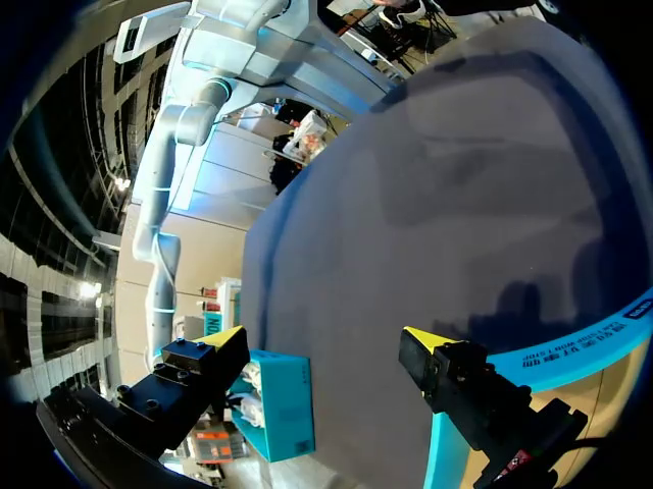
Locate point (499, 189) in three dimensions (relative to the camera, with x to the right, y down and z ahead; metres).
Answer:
(0.262, -0.090, 0.235)

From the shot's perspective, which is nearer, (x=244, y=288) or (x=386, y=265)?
(x=386, y=265)

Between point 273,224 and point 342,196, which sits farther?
point 273,224

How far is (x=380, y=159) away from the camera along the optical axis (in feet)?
1.492

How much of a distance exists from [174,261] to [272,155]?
8.799 feet

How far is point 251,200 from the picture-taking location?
2.558 m

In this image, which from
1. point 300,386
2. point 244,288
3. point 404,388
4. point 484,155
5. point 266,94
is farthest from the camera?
point 244,288

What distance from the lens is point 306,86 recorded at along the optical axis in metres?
0.685

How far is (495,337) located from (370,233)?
0.311 metres

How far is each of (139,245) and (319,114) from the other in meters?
2.522

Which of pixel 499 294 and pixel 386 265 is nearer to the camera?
pixel 499 294

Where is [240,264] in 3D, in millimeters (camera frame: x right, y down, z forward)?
(-957, 167, 2323)

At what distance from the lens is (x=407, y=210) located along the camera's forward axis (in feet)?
1.231

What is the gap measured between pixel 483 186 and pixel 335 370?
46.7cm

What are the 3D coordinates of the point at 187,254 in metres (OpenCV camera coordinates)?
(-1.455, 0.047, 1.960)

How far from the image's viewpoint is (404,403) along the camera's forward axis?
283 millimetres

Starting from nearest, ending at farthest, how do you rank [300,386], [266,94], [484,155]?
[484,155] → [300,386] → [266,94]

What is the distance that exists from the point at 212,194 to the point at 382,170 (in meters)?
2.317

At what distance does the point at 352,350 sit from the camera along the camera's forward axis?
41.0 centimetres

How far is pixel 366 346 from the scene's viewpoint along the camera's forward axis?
0.384m

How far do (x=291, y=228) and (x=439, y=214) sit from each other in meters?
0.523

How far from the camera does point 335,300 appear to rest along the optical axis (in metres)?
0.490

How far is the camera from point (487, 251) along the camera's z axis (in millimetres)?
244
